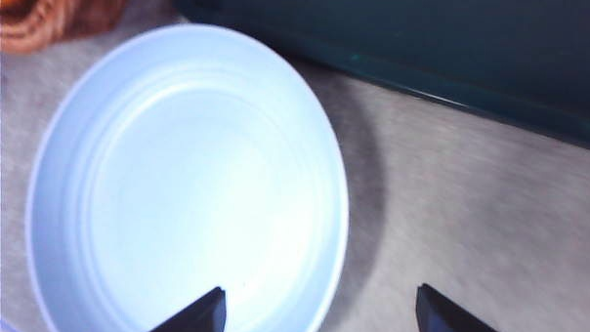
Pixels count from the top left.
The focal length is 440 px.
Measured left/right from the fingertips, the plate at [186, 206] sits 79 millimeters left.
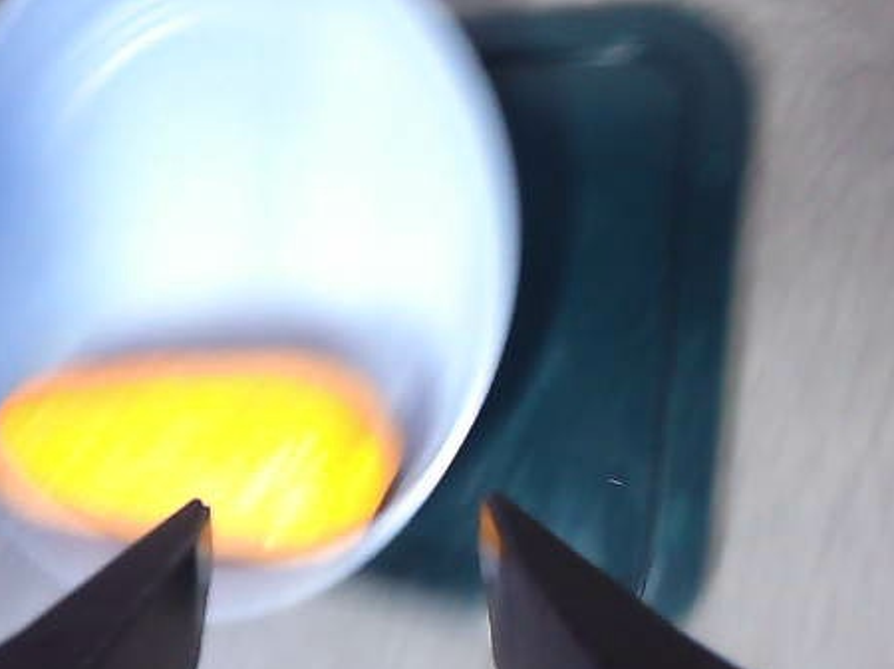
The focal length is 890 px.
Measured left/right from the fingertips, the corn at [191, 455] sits 39 millimeters left.
